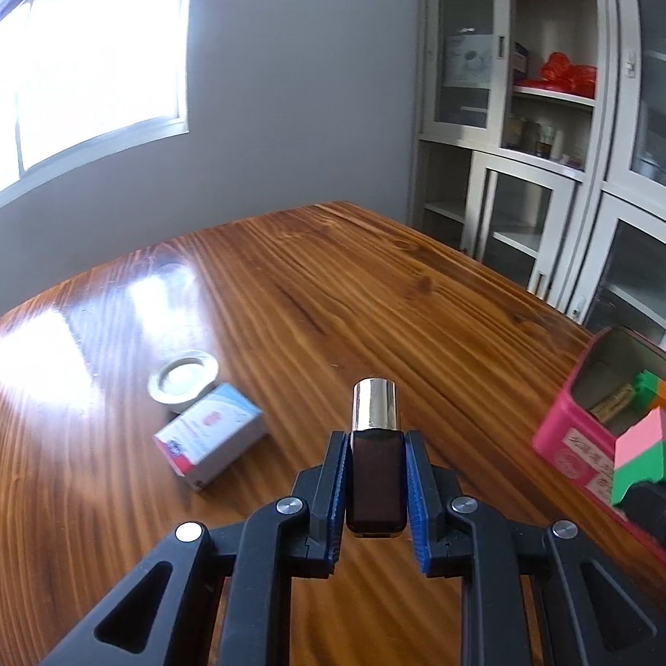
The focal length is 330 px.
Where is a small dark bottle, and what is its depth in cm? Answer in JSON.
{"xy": [376, 484], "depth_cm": 10.4}
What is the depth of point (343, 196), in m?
1.289
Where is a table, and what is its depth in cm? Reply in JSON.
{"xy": [324, 297], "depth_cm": 39.5}
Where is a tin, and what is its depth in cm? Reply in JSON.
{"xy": [568, 422], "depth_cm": 20.0}
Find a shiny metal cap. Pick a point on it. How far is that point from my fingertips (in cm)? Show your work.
Where the fingertips would meet: at (371, 442), depth ≈ 13.1 cm
Shiny metal cap: at (375, 404), depth ≈ 12.4 cm
Ahead = object depth − fingertip depth = 12.4 − 13.1 = -0.7 cm
Right of the fingertips ≈ 0.2 cm
Down from the fingertips ≈ -1.7 cm
Distance = √(ahead² + right² + down²) = √((-0.7)² + 0.2² + (-1.7)²) = 1.8 cm
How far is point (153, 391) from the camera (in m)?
0.235
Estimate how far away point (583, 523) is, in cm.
18.4
